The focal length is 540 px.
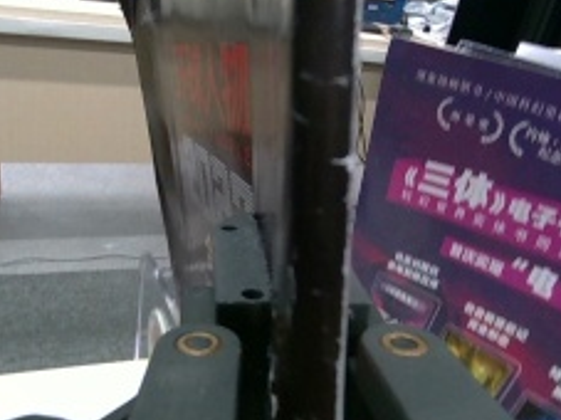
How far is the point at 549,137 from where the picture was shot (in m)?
0.224

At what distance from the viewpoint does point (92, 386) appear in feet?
1.233

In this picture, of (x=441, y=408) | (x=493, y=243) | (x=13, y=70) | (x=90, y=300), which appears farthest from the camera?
(x=90, y=300)

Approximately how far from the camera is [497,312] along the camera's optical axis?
0.252 m

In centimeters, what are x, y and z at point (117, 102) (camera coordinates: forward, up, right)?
(140.5, 28.9, -43.9)

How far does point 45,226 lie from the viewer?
174.9 centimetres

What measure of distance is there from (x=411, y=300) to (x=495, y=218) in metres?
0.066

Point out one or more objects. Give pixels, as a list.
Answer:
- magazine (317,159)

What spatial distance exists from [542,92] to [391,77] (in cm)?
6.7

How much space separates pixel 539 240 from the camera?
0.771 ft

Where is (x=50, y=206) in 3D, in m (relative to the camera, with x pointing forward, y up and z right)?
(1.867, 0.014, -0.835)

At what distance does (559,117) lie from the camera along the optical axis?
0.219 m

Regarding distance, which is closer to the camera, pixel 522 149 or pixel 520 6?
pixel 522 149

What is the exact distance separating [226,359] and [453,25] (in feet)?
4.723

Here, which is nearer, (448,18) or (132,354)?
(132,354)

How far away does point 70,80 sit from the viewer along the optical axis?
133.2 cm

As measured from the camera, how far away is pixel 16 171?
206.1cm

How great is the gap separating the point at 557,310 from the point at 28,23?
1.305 m
